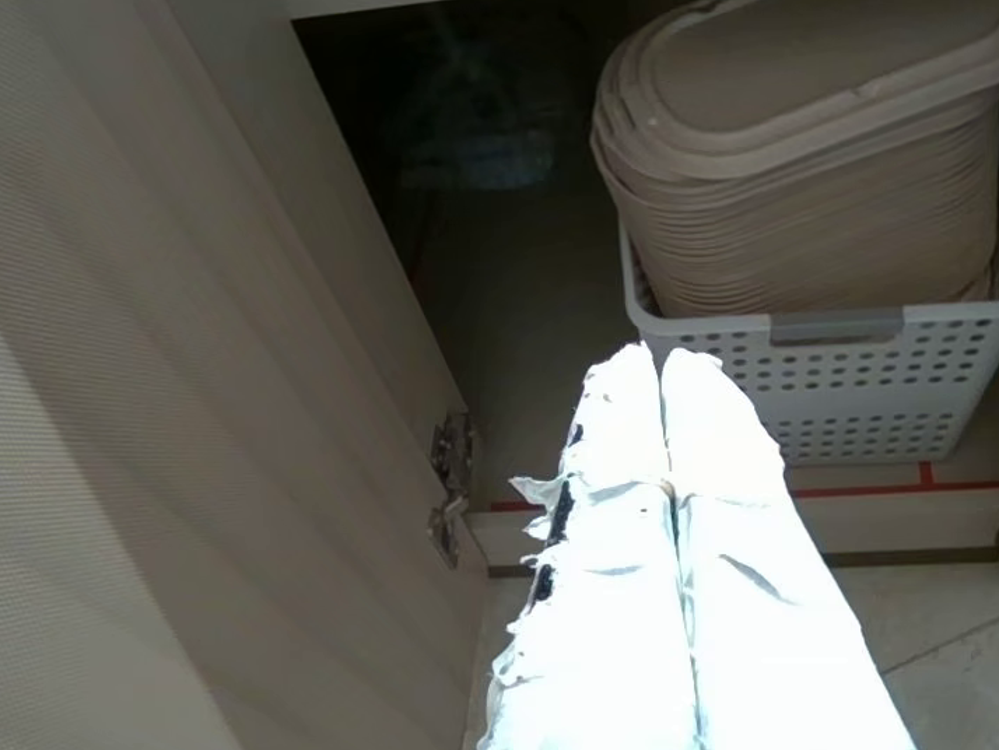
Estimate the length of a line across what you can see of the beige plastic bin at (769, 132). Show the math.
Real span ≈ 22.9 cm
Edge pixels: (592, 145), (998, 117)
Apparent span = √((998 − 592)² + (145 − 117)²) = 407 px
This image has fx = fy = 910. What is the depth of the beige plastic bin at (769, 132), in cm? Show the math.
Depth = focal length × real span ÷ apparent span = 910 × 22.9 ÷ 407 = 51.2 cm
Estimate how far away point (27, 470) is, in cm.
28.3
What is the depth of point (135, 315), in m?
0.327
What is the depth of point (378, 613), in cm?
53.4
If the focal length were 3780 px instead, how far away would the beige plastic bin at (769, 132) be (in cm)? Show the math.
Depth = focal length × real span ÷ apparent span = 3780 × 22.9 ÷ 407 = 212.7 cm
